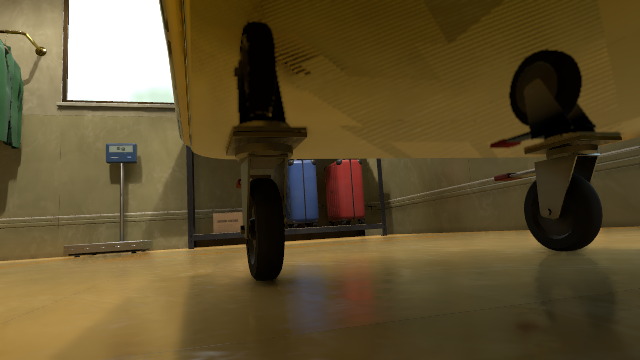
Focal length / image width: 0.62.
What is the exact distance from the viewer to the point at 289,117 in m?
0.384

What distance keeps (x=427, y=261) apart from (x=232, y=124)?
369mm

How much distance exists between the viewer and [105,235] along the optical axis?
312.9 centimetres

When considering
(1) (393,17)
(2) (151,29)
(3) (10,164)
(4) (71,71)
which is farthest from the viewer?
(2) (151,29)

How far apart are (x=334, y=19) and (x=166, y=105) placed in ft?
11.340

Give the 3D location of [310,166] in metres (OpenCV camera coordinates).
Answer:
(-0.074, -0.106, 3.165)

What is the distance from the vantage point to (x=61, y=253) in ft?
9.948

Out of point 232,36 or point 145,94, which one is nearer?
point 232,36

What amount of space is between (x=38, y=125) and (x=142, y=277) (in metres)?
3.168

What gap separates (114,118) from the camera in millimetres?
3279

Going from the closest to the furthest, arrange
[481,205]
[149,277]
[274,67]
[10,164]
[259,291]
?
[274,67] → [259,291] → [149,277] → [481,205] → [10,164]

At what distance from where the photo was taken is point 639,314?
0.209 metres

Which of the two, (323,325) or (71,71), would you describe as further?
(71,71)

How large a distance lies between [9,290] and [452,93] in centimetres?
64.0

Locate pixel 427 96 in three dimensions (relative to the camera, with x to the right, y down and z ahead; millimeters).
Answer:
(93, -72, 348)

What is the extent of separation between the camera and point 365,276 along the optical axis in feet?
1.512

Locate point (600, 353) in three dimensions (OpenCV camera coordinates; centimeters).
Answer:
(10.7, 6.6, 15.4)

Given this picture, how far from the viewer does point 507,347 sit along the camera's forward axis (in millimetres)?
168

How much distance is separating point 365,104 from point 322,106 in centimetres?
3.8

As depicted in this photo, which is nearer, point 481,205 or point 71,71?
point 481,205

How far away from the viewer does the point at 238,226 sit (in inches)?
119.14

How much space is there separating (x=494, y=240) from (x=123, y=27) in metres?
3.479

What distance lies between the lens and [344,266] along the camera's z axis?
2.006ft
